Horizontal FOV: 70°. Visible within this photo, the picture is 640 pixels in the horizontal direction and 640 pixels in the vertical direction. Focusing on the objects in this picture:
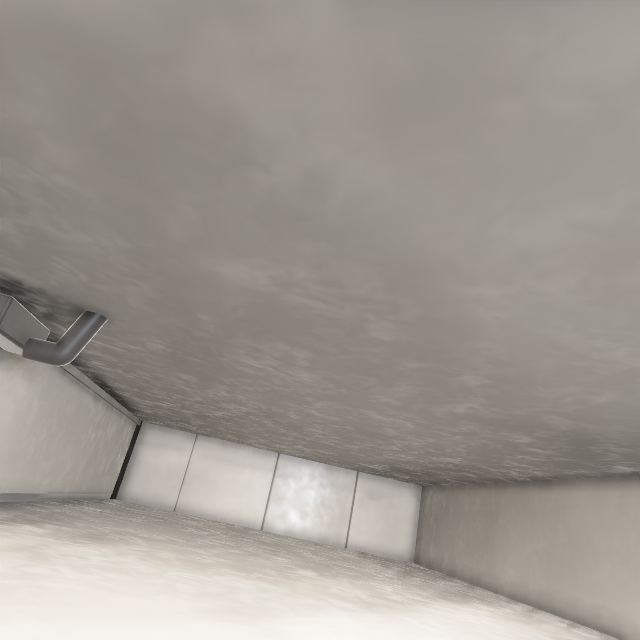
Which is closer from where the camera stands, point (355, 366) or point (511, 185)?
point (511, 185)

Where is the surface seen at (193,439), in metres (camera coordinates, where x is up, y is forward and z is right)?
(-0.424, 1.631, -0.449)

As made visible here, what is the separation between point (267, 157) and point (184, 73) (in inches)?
2.30

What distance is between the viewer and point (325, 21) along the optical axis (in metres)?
0.178

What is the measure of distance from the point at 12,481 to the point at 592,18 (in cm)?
90.0

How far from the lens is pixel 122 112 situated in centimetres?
24.5

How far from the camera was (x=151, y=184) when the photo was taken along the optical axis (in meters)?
0.300

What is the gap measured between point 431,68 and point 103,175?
0.721ft

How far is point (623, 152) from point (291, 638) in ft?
1.230

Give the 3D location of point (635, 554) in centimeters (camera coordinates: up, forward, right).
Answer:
(-39.3, 77.0, 52.9)

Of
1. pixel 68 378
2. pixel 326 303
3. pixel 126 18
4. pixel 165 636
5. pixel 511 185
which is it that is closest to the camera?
pixel 126 18

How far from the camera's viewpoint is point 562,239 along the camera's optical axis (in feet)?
0.878

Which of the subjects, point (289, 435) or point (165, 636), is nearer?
point (165, 636)

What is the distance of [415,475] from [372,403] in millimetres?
853

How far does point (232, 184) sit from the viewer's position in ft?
0.927

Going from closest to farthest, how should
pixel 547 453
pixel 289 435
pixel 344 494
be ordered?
pixel 547 453
pixel 289 435
pixel 344 494

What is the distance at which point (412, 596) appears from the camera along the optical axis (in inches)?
28.55

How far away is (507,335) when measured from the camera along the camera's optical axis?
1.308ft

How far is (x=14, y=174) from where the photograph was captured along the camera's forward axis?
1.056 feet

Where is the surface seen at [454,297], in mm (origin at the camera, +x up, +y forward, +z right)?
(17, 356, 104)

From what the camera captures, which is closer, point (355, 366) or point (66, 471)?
point (355, 366)

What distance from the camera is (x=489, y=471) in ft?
3.576

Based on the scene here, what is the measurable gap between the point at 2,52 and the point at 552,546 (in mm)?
1155
